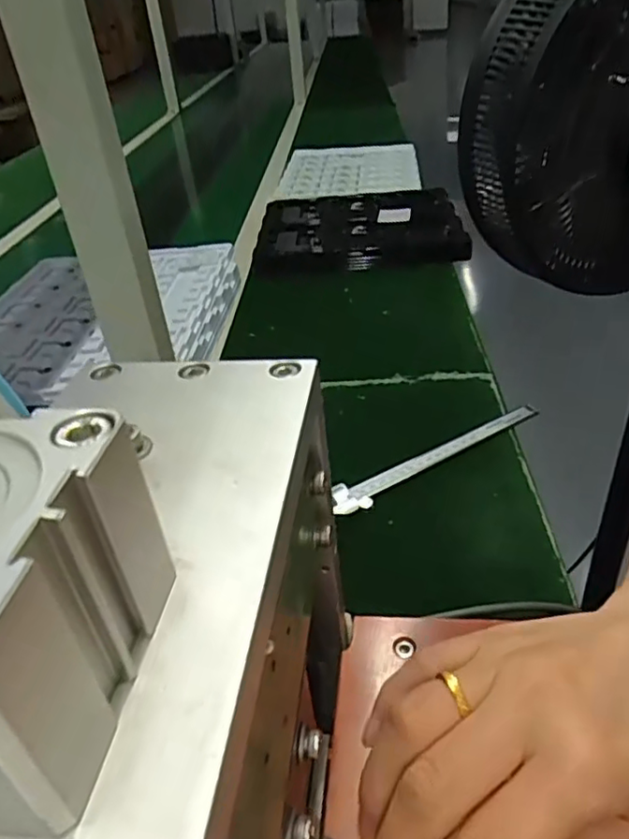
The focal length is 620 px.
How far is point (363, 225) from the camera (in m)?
0.973
